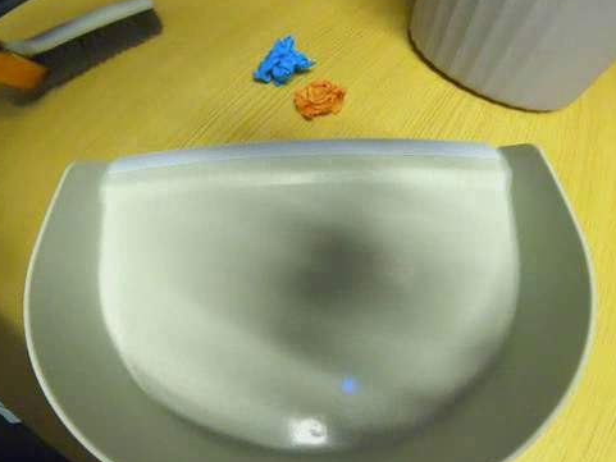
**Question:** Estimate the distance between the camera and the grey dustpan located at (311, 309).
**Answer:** 17.1cm

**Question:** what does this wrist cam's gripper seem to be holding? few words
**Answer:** a grey dustpan, it looks like

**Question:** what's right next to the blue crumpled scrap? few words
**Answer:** an orange crumpled scrap

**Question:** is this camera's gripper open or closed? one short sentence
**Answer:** Can't tell, its jaws aren't clearly in view.

